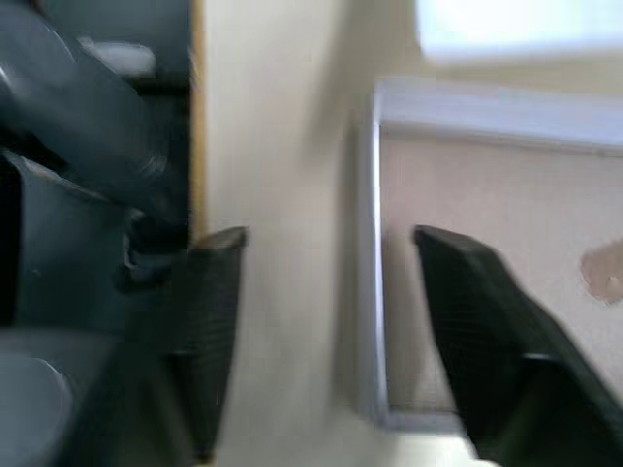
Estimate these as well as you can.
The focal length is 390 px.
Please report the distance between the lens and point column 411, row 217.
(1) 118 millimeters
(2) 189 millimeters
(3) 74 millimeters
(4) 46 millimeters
1
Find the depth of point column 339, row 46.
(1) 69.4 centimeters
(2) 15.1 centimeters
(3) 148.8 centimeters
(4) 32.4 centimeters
2
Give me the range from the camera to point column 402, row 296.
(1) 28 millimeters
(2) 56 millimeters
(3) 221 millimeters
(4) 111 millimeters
4
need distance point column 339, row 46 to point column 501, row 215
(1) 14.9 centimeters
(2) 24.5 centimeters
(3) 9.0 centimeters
3
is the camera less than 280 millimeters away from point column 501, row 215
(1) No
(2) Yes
2
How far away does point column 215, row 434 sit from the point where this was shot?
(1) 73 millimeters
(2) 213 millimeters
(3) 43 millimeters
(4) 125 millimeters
1
